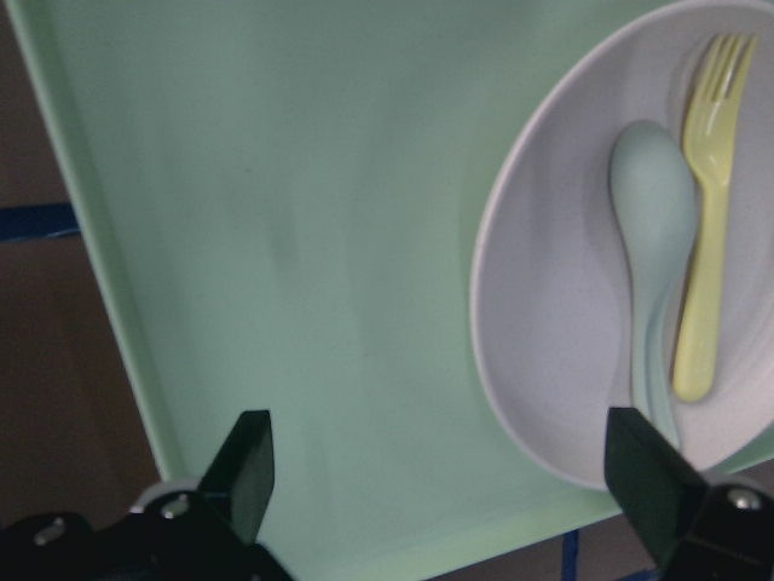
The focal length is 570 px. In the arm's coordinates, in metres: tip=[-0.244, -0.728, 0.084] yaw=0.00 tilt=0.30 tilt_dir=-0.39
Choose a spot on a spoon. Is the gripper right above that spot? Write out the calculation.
Spoon: pixel (651, 180)
Where the gripper would land: (386, 343)
Gap right in the image ≈ 0.100 m
Gap up in the image ≈ 0.057 m
Image right, in the arm's axes = (cos(yaw), sin(yaw)) = (cos(0.00), sin(0.00)) = (1.000, 0.000)
Image up, in the arm's axes = (-sin(yaw), cos(yaw)) = (0.000, 1.000)
Move = gap right * image right + gap up * image up = 0.100 * (1.000, 0.000) + 0.057 * (0.000, 1.000) = (0.100, 0.057) m
Target = tip + move = (-0.244, -0.728) + (0.100, 0.057) = (-0.144, -0.671) m
Distance to move = sqrt(0.100^2 + 0.057^2) = 0.115 m
Lined up (within 0.02 m)? 0.115 >= 0.02, so no
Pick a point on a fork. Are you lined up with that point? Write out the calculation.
Fork: pixel (714, 109)
Where the gripper would land: (386, 343)
Gap right in the image ≈ 0.132 m
Gap up in the image ≈ 0.082 m
Image right, in the arm's axes = (cos(yaw), sin(yaw)) = (cos(0.00), sin(0.00)) = (1.000, 0.000)
Image up, in the arm's axes = (-sin(yaw), cos(yaw)) = (0.000, 1.000)
Move = gap right * image right + gap up * image up = 0.132 * (1.000, 0.000) + 0.082 * (0.000, 1.000) = (0.132, 0.082) m
Target = tip + move = (-0.244, -0.728) + (0.132, 0.082) = (-0.112, -0.646) m
Distance to move = sqrt(0.132^2 + 0.082^2) = 0.155 m
Lined up (within 0.02 m)? 0.155 >= 0.02, so no
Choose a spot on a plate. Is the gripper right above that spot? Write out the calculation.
Plate: pixel (549, 277)
Where the gripper would land: (386, 343)
Gap right in the image ≈ 0.066 m
Gap up in the image ≈ 0.020 m
Image right, in the arm's axes = (cos(yaw), sin(yaw)) = (cos(0.00), sin(0.00)) = (1.000, 0.000)
Image up, in the arm's axes = (-sin(yaw), cos(yaw)) = (0.000, 1.000)
Move = gap right * image right + gap up * image up = 0.066 * (1.000, 0.000) + 0.020 * (0.000, 1.000) = (0.066, 0.020) m
Target = tip + move = (-0.244, -0.728) + (0.066, 0.020) = (-0.178, -0.708) m
Distance to move = sqrt(0.066^2 + 0.020^2) = 0.069 m
Lined up (within 0.02 m)? 0.069 >= 0.02, so no
